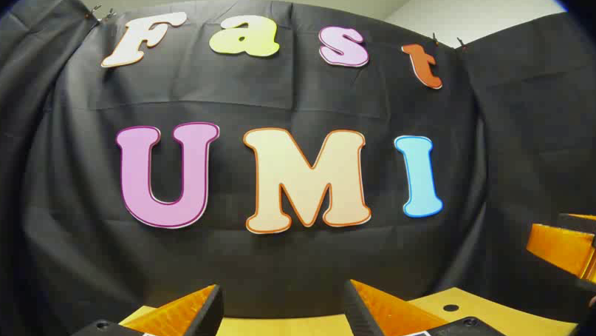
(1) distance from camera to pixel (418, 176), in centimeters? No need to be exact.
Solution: approx. 69 cm
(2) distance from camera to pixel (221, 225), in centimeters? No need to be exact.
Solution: approx. 57 cm
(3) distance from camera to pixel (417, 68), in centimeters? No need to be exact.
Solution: approx. 80 cm
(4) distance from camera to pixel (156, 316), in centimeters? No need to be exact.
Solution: approx. 8 cm
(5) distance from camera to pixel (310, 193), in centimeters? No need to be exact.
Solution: approx. 62 cm
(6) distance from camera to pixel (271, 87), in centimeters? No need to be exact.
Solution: approx. 66 cm
